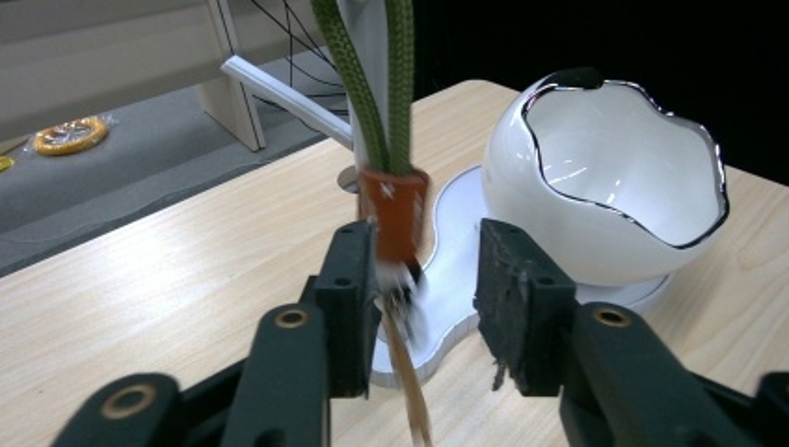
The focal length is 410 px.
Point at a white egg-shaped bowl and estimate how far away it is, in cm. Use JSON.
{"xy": [603, 174], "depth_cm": 28.5}
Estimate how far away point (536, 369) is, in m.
0.079
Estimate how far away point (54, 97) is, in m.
1.150
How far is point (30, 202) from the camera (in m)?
1.440
